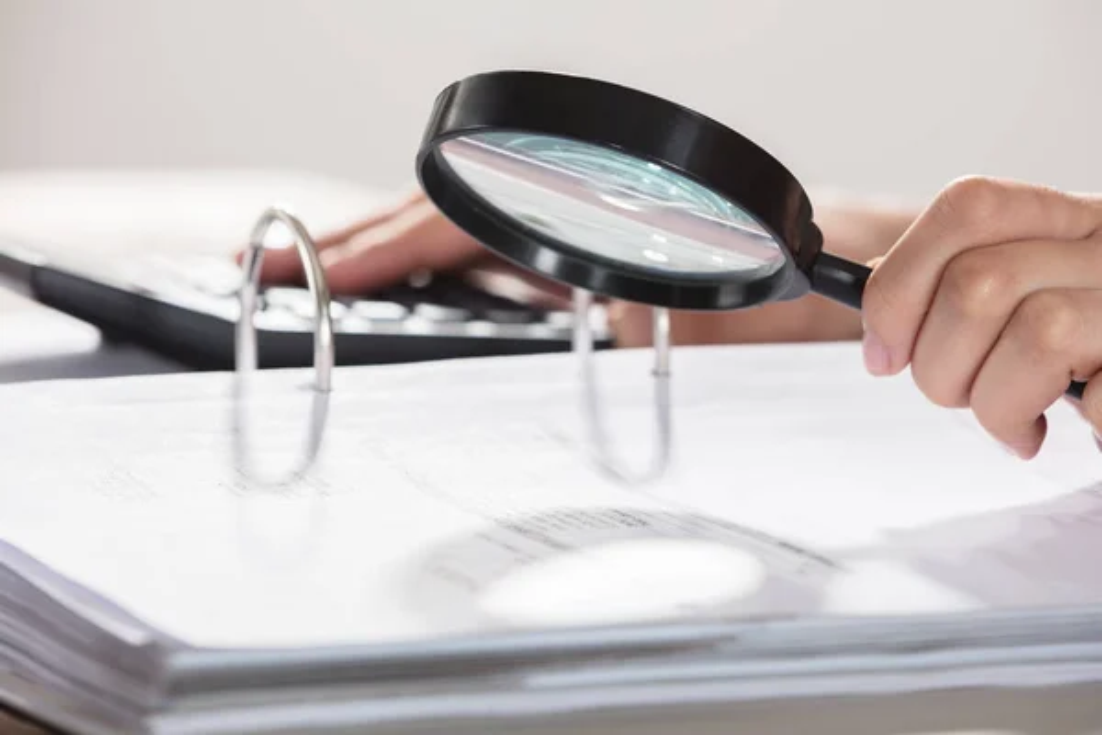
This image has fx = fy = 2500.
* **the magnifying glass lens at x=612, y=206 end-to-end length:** 91 millimeters
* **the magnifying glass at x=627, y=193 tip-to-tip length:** 173 millimeters
